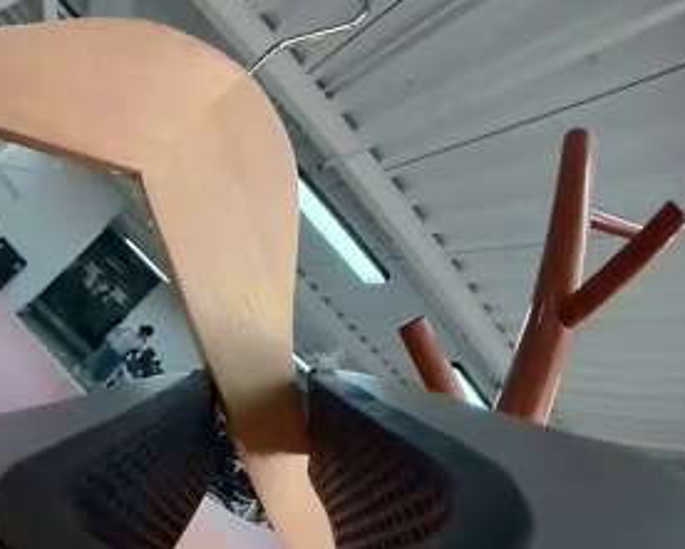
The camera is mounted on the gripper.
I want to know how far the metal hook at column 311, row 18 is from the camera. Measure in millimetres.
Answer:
1550 millimetres
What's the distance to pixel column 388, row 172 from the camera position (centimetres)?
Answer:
218 centimetres
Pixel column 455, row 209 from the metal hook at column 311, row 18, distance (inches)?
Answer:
52 inches
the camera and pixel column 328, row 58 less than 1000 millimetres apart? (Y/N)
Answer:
N
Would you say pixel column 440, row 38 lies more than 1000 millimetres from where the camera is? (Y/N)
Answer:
Y
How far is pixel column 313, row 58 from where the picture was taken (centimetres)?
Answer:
174 centimetres
